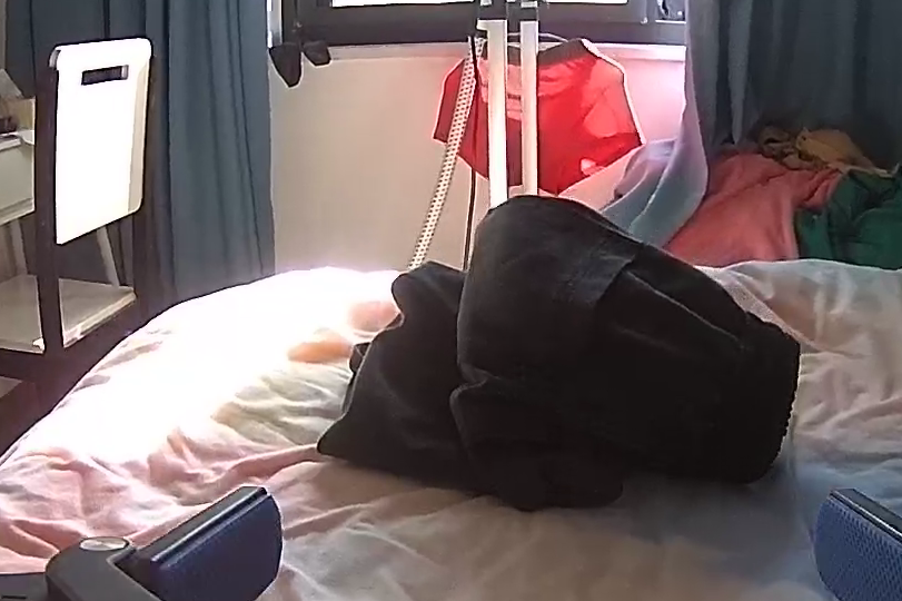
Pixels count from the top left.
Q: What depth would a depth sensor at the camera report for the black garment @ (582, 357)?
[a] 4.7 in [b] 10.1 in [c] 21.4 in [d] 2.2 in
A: c
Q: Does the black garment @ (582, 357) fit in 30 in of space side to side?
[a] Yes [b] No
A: a
